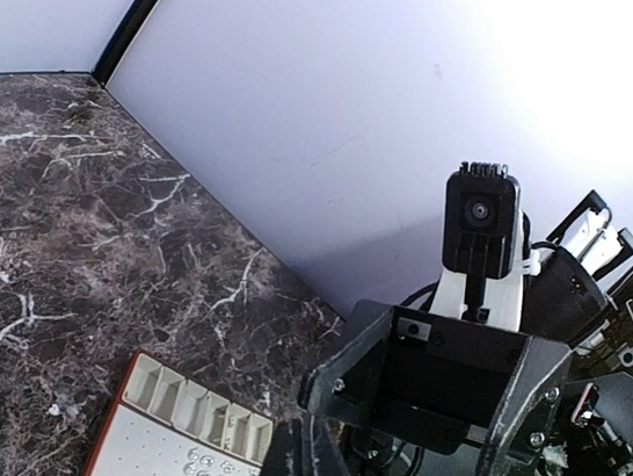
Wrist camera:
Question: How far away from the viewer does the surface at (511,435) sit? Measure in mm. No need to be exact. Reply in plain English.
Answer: Estimated at 110 mm.

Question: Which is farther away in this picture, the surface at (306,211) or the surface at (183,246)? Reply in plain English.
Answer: The surface at (306,211) is farther.

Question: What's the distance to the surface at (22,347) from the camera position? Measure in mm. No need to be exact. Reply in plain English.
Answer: 255 mm from the camera.

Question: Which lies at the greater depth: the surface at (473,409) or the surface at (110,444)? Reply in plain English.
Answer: That would be the surface at (110,444).

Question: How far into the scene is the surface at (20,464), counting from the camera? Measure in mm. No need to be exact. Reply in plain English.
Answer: Maybe 193 mm.

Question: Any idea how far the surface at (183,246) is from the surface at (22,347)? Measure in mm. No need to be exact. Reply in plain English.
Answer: The distance is about 267 mm.

